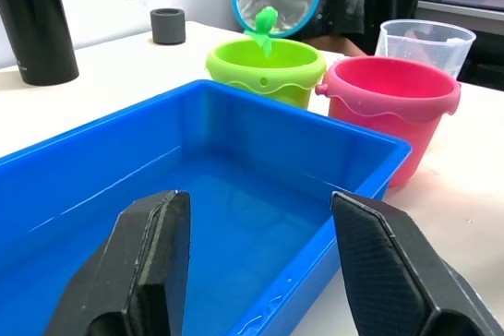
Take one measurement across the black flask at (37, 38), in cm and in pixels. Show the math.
Real size: about 8.1 cm
Edge pixels: (11, 45), (69, 30)
Size in pixels = sqrt((69 - 11)^2 + (45 - 30)^2) = 60 px
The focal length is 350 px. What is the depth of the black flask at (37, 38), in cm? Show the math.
Depth = focal length * real size / size in pixels = 350 * 8.1 / 60 = 47.2 cm
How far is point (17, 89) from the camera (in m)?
0.52
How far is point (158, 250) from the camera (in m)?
0.06
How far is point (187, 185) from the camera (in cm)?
31.6
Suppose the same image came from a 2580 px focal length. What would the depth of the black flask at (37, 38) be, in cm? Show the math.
Depth = focal length * real size / size in pixels = 2580 * 8.1 / 60 = 348.3 cm
